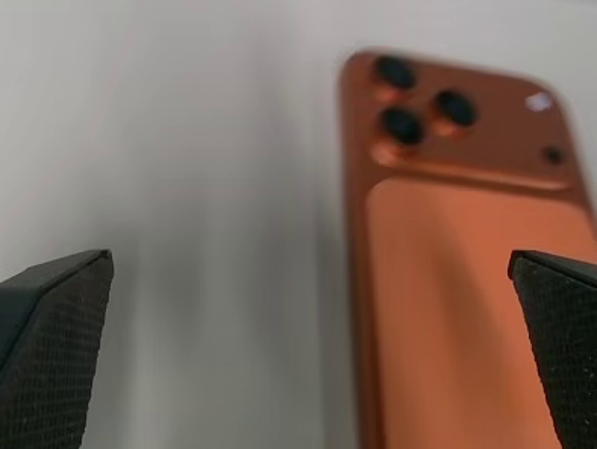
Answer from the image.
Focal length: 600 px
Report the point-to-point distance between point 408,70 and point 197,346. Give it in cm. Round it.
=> around 10cm
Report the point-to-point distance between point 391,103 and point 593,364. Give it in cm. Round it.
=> around 11cm
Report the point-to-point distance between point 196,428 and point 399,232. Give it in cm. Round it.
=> around 7cm
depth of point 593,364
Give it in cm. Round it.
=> around 8cm
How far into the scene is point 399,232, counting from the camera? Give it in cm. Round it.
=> around 16cm
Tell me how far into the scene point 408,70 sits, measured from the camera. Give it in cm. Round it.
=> around 18cm
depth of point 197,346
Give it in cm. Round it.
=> around 14cm
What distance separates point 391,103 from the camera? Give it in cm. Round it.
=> around 18cm
